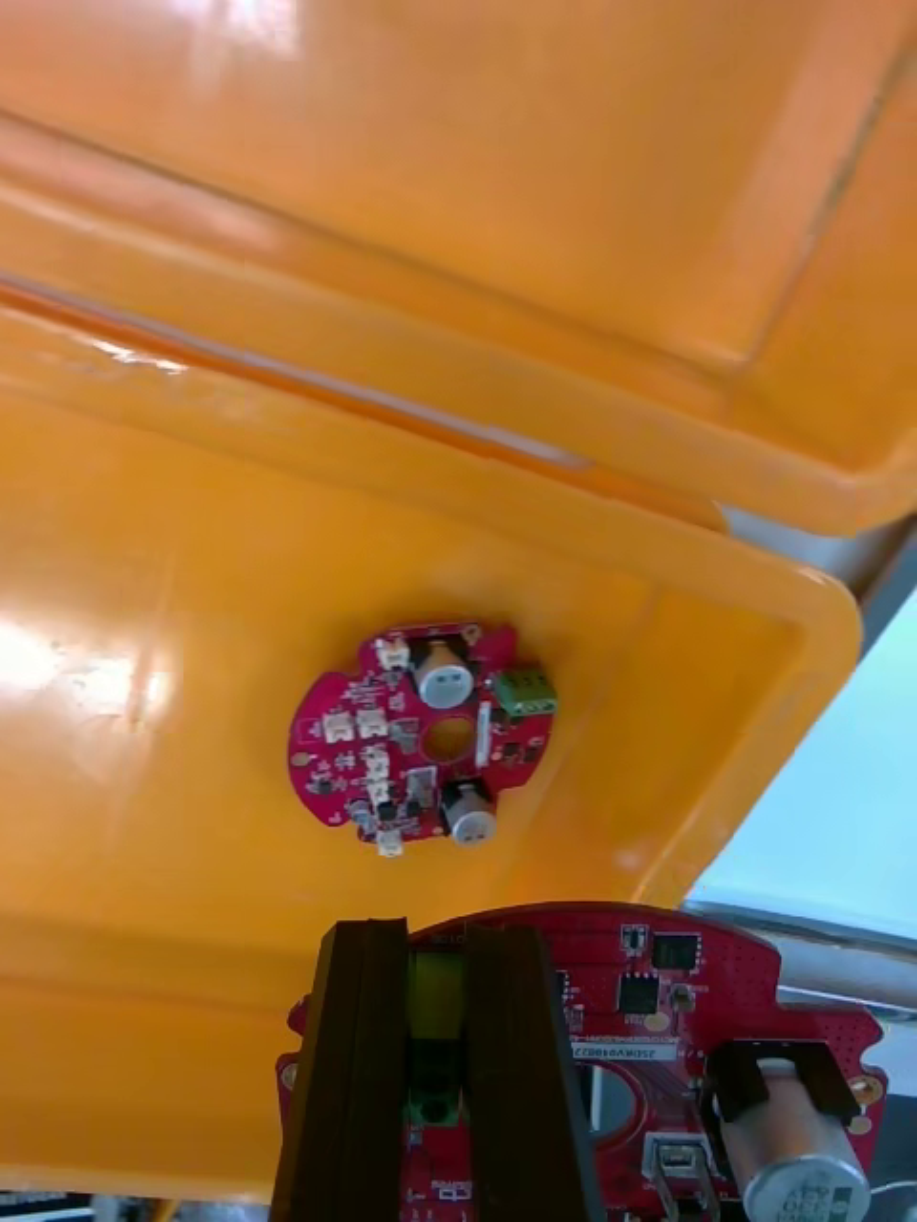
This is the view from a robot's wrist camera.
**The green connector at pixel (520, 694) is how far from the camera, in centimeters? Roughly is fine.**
24

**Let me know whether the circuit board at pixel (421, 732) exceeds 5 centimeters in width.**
Yes.

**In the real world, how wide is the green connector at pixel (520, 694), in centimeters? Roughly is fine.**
2

